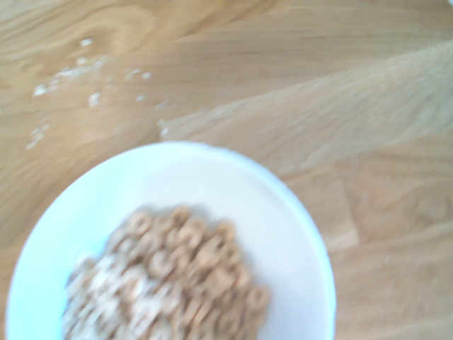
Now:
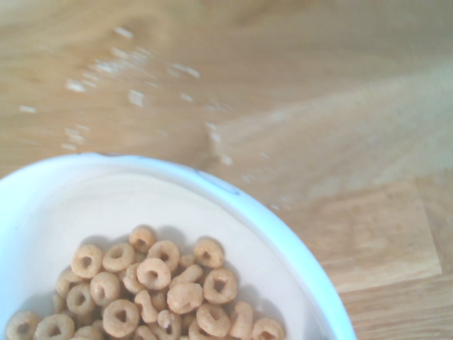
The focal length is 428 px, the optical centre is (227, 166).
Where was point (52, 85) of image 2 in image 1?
[20, 89]
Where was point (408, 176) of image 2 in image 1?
[329, 160]
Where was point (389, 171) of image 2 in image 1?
[313, 157]
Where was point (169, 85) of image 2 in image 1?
[124, 87]
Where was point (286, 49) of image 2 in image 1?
[225, 53]
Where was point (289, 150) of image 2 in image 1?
[229, 141]
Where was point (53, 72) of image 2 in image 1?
[21, 78]
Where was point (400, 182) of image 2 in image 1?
[322, 165]
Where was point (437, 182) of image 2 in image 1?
[353, 164]
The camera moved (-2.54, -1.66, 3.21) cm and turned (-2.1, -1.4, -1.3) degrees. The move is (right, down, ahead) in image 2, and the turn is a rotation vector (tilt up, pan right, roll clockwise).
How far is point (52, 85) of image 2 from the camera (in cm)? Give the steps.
Match in image 1: (20, 89)
Lens distortion: small
Corrected for the turn = (20, 89) rotated by (2.1, 1.4, 1.3) degrees = (33, 69)
Parallax in x = 33 - 52 = -19 px
Pixels from centre = 33 - 227 = -194 px
Depth = (focal length * move right - pixels from centre * move ahead) / parallax = (428 * (-2.54) - (-194) * 3.21) / (-19) = (-1087.12 - (-622.74)) / (-19) = -464.38 / (-19) = 24.4 cm
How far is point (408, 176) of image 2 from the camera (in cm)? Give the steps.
Match in image 1: (329, 160)
Lens distortion: small
Corrected for the turn = (329, 160) rotated by (2.1, 1.4, 1.3) degrees = (341, 147)
Parallax in x = 341 - 408 = -67 px
Pixels from centre = 341 - 227 = 114 px
Depth = (focal length * move right - pixels from centre * move ahead) / parallax = (428 * (-2.54) - 114 * 3.21) / (-67) = (-1087.12 - 365.94) / (-67) = -1453.06 / (-67) = 21.7 cm
